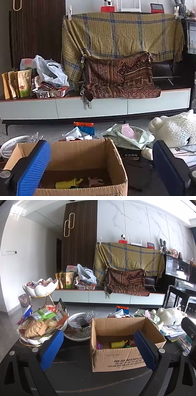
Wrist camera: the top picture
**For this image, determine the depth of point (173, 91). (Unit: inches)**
roughly 54.7 in

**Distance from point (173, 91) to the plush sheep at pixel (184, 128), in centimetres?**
roughly 104.4 cm

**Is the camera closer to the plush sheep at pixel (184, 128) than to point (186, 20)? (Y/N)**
Y

